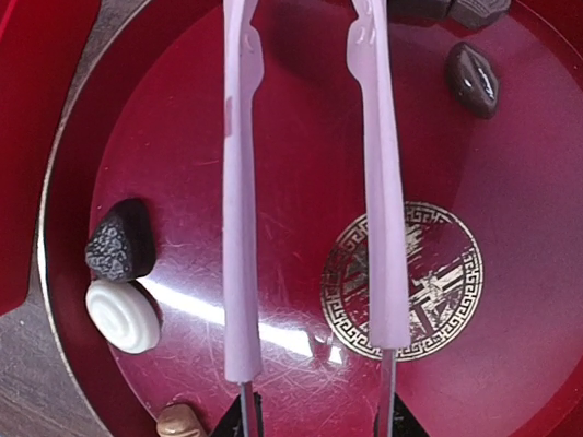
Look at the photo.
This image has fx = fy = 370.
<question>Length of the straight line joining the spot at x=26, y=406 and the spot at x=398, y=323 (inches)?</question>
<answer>Close to 9.4 inches.</answer>
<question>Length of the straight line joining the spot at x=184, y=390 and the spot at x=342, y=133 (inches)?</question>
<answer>Close to 5.4 inches.</answer>
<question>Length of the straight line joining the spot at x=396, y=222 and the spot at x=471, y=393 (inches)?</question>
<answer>Close to 5.2 inches.</answer>
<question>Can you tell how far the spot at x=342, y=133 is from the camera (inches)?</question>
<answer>5.5 inches, roughly.</answer>
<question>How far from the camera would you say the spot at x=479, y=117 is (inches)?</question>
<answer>Maybe 5.3 inches.</answer>
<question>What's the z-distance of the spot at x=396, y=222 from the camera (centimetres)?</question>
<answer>Depth: 7.5 centimetres.</answer>
